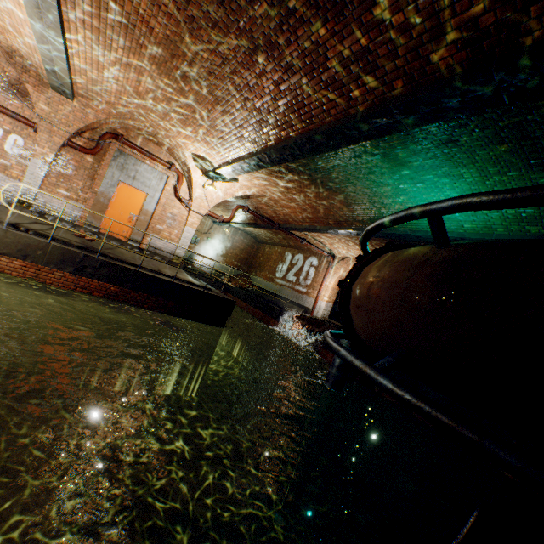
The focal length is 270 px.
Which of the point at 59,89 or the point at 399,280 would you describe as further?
the point at 59,89

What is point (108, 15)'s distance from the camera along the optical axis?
4.82m

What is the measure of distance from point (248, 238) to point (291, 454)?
1785cm

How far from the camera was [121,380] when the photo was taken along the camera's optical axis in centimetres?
964

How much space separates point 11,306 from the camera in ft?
25.3

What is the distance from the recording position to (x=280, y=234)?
19.1m

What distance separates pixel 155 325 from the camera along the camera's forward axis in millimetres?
9953

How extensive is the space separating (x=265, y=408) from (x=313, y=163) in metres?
11.8

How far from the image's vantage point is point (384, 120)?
4.34 m

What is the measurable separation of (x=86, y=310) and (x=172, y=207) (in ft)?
17.2

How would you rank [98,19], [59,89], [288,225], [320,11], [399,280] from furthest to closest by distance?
1. [288,225]
2. [59,89]
3. [98,19]
4. [320,11]
5. [399,280]

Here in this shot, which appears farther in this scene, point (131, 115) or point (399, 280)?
point (131, 115)

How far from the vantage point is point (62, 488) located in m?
6.59

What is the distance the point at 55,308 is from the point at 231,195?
7558mm

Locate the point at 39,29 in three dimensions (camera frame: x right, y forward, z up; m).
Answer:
(-4.68, 5.48, 4.89)

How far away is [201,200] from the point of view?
11.8m

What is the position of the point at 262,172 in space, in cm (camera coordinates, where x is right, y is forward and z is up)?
(-32, 898, 327)

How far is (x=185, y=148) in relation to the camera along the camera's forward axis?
9.84 meters

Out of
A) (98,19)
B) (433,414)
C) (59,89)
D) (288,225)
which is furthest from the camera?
(288,225)

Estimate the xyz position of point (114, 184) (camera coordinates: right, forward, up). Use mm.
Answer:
(-5992, 10336, 3311)

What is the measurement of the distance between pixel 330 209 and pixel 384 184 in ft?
10.6

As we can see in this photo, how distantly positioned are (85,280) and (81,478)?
5.36m

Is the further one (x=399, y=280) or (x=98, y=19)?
(x=98, y=19)
